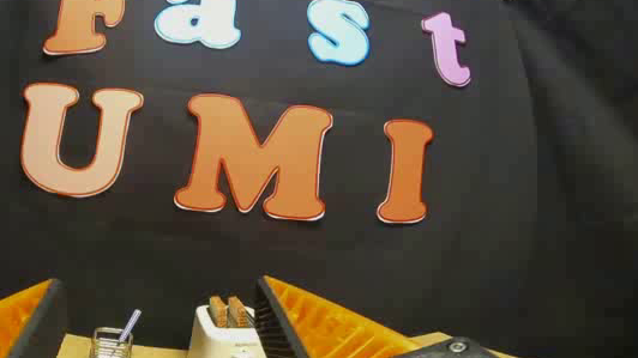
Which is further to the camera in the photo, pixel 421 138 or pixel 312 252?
pixel 421 138

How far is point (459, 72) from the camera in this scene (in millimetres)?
1224

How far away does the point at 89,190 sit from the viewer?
74.6 centimetres

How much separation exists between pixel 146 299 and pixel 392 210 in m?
0.628

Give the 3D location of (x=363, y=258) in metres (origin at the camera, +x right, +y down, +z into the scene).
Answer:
(0.121, 0.219, 0.954)

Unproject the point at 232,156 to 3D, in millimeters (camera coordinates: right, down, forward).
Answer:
(-192, -58, 860)

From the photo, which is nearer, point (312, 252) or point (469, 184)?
point (312, 252)

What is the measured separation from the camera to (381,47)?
111.0 centimetres

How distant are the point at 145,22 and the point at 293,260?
778mm

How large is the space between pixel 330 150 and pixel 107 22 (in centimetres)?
68.8

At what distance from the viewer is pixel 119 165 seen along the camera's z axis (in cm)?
77.4

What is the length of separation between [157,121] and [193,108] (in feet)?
0.297

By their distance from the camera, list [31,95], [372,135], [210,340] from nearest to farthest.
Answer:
[210,340] < [31,95] < [372,135]

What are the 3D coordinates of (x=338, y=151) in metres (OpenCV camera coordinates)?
(0.050, -0.074, 0.966)

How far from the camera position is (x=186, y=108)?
84.8 centimetres

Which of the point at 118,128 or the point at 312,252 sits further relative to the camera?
the point at 312,252

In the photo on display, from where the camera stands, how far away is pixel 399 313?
988mm

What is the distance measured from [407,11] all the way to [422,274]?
92.8 cm

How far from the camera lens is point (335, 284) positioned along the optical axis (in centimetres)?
91.8

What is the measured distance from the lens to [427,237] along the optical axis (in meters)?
1.041

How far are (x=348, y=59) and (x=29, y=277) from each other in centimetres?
102.1

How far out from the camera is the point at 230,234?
2.759 ft

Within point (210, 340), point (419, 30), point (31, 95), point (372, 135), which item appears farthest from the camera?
point (419, 30)
